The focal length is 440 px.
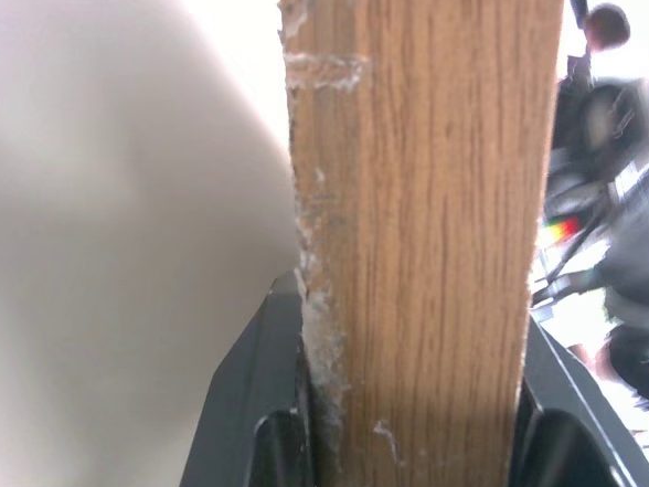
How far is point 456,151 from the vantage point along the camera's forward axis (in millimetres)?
52

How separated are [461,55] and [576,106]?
18.0 centimetres

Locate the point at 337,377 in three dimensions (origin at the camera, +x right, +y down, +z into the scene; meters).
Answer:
(0.002, 0.018, 0.058)

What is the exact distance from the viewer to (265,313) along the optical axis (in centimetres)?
7.2

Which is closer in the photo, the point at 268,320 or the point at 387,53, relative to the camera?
the point at 387,53

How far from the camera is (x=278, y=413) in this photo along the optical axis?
5.6 cm

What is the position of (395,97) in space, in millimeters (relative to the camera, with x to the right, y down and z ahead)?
(8, -17, 51)

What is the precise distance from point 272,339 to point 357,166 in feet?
0.101

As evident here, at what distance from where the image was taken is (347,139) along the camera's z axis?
0.052m

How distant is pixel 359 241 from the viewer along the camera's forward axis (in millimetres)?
54

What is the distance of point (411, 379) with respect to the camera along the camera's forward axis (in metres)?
0.056

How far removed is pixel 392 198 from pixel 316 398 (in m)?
0.030

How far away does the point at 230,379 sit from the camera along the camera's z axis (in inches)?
2.44

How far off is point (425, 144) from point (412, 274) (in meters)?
0.016

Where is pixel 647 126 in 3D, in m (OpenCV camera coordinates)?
(0.135, -0.049, 0.179)

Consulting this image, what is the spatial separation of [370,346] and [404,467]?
19 millimetres

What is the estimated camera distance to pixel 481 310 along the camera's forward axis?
0.179ft

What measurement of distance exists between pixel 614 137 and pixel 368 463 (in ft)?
0.629

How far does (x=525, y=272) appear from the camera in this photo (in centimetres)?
5.3
